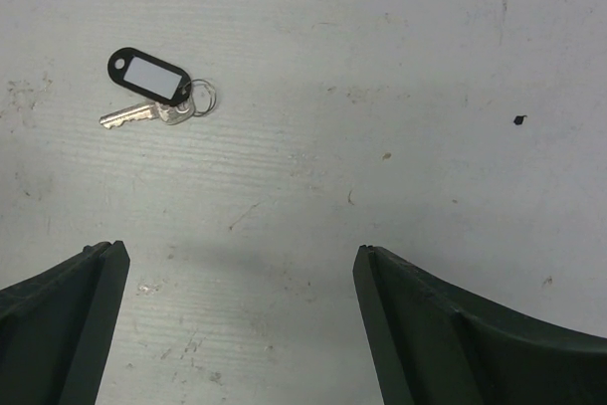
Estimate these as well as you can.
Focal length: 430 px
Input: Q: lateral offset of the silver key at (x=149, y=109) from the end effector's fingertips. (in centimeters)
Output: Best guess: 5.0 cm left.
